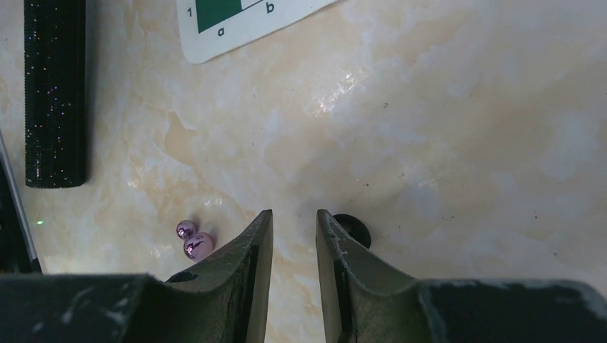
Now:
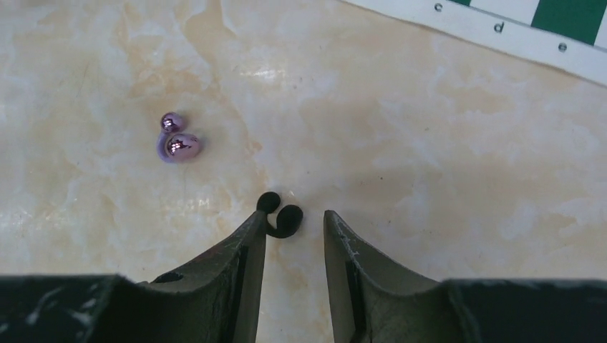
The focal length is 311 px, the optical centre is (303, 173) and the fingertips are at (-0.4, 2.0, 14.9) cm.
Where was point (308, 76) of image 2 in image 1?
[257, 127]
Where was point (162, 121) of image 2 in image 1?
[178, 232]
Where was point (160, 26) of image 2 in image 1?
[152, 158]
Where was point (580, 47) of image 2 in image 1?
out of view
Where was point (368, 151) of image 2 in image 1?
[340, 166]
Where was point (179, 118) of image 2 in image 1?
[189, 223]
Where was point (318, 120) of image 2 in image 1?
[283, 161]
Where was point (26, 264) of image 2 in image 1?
out of view
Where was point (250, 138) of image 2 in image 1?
[243, 210]
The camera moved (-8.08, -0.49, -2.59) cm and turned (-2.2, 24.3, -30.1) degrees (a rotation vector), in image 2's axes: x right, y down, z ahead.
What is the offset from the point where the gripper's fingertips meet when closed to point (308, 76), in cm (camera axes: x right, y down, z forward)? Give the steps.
Match in image 1: (257, 127)
Lens distortion: small
Without the rotation = (257, 127) rotated by (2.2, -24.3, 30.1) degrees = (150, 50)
Shift in x = 150 - 308 = -158 px
Pixels from centre = 150 - 303 = -153 px
Depth = (focal length × move right - pixels from centre × move ahead) / shift = (311 × (-8.08) - (-153) × (-2.59)) / (-158) = (-2512.88 - 396.27) / (-158) = -2909.15 / (-158) = 18.4 cm
Right of the camera = (x - centre x) × depth / focal length = (308 - 303) × 18.4 / 311 = 0.3 cm
Down from the camera = (y - centre y) × depth / focal length = (76 - 173) × 18.4 / 311 = -5.7 cm
Offset = (right, down, depth) - fingertips = (0.3, -5.7, 18.4) - (-0.4, 2.0, 14.9) = (0.7, -7.7, 3.5) cm
Between the fingers? no
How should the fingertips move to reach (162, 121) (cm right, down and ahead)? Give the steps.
Match in image 1: (178, 232)
Lens distortion: small
Without the rotation = (178, 232) rotated by (2.2, -24.3, 30.1) degrees = (-30, 101)
Shift in x = -30 - 162 = -192 px
Pixels from centre = -30 - 303 = -333 px
Depth = (focal length × move right - pixels from centre × move ahead) / shift = (311 × (-8.08) - (-333) × (-2.59)) / (-192) = (-2512.88 - 862.47) / (-192) = -3375.35 / (-192) = 17.6 cm
Right of the camera = (x - centre x) × depth / focal length = (162 - 303) × 17.6 / 311 = -8.0 cm
Down from the camera = (y - centre y) × depth / focal length = (121 - 173) × 17.6 / 311 = -2.9 cm
Offset = (right, down, depth) - fingertips = (-8.0, -2.9, 17.6) - (-0.4, 2.0, 14.9) = (-7.6, -4.9, 2.7) cm
Between the fingers? no
